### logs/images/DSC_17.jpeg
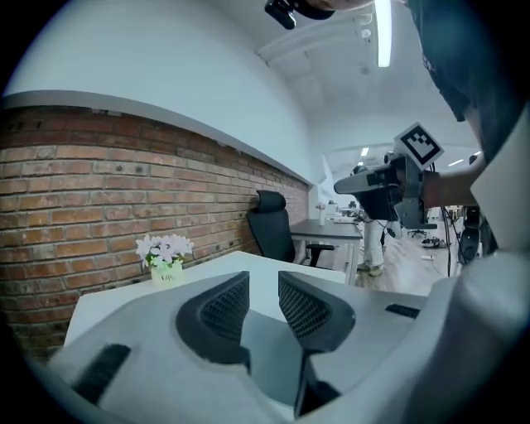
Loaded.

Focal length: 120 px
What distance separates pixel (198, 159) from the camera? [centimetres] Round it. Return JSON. {"estimate_cm": 62}
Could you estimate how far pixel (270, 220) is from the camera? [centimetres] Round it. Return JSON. {"estimate_cm": 99}
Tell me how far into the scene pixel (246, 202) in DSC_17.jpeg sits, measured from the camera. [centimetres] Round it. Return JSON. {"estimate_cm": 94}
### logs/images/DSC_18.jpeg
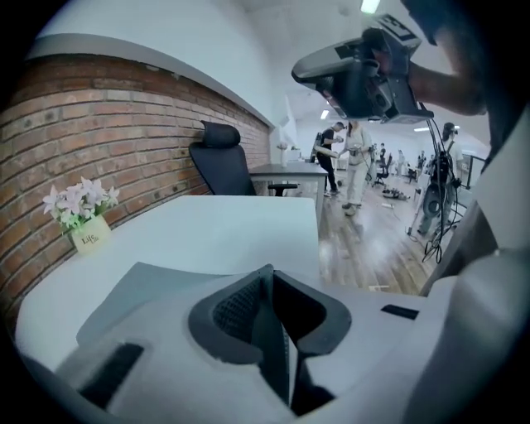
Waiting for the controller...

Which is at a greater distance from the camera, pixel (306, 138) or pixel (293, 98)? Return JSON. {"estimate": "pixel (306, 138)"}
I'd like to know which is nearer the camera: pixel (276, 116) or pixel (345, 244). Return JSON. {"estimate": "pixel (345, 244)"}
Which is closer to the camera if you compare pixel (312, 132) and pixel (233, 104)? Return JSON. {"estimate": "pixel (233, 104)"}
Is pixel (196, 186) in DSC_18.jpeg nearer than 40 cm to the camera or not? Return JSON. {"estimate": false}
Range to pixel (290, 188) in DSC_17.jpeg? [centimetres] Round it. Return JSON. {"estimate_cm": 168}
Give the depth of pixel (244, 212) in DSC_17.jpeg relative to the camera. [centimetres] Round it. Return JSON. {"estimate_cm": 92}
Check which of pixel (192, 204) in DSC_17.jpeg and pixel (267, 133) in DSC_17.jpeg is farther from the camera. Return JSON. {"estimate": "pixel (267, 133) in DSC_17.jpeg"}
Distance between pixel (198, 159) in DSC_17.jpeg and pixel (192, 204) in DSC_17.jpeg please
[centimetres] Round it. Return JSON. {"estimate_cm": 25}
